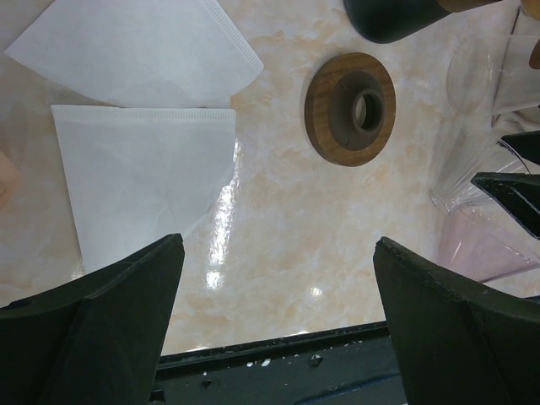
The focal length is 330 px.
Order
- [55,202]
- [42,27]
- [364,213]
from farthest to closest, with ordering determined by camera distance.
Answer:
[364,213]
[55,202]
[42,27]

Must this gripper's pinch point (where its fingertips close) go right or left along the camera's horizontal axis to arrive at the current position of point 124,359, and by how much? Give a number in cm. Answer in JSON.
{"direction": "left", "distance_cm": 4.5}

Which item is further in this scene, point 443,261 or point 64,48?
point 443,261

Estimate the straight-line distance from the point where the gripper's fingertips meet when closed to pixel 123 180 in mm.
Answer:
127

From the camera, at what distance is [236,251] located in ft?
0.92

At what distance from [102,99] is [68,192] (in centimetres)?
6.3

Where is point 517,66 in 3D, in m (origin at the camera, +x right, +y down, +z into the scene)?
(0.300, -0.169, 0.403)

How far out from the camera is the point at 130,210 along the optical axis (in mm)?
227

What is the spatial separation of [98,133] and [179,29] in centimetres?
8.7

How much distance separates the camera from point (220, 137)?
24.6 cm

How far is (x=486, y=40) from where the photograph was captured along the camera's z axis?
0.39m

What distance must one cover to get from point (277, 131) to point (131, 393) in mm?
215

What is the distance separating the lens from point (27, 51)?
0.18 m

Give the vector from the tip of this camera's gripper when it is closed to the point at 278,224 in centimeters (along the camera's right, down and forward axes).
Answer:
(0.2, 0.0, 14.6)

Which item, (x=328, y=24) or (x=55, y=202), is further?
(x=328, y=24)

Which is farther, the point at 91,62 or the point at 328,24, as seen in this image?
the point at 328,24

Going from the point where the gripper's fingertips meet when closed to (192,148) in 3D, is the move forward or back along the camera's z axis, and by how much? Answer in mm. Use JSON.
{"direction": "forward", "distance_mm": 88}

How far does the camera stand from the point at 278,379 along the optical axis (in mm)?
333

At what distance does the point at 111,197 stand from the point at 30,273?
68mm

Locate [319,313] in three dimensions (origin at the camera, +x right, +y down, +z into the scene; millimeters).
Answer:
(47, 116, 347)

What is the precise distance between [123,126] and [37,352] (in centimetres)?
17.6

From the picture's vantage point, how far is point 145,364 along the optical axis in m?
0.11

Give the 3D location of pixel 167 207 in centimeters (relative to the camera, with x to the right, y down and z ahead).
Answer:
(-7.8, 0.3, 24.0)

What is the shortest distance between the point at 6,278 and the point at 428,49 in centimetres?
41.1

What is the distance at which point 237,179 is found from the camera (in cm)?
26.5

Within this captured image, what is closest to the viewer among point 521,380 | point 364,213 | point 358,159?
point 521,380

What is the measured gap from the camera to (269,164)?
27.7 centimetres
